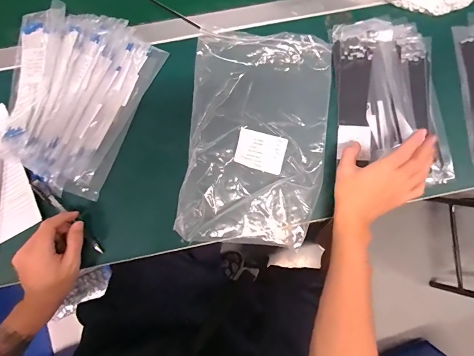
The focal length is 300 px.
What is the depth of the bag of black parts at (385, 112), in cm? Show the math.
Opposite edges: (334, 26), (453, 178)
Actual size ~ 31.6 cm
Apparent size = sqrt((453 - 334)**2 + (178 - 26)**2) = 193 px
Distance = focal length * actual size / apparent size = 300 * 31.6 / 193 = 49.1 cm
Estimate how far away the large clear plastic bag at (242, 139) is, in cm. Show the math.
Opposite edges: (263, 35), (243, 243)
Actual size ~ 33.7 cm
Apparent size = sqrt((263 - 243)**2 + (243 - 35)**2) = 209 px
Distance = focal length * actual size / apparent size = 300 * 33.7 / 209 = 48.4 cm
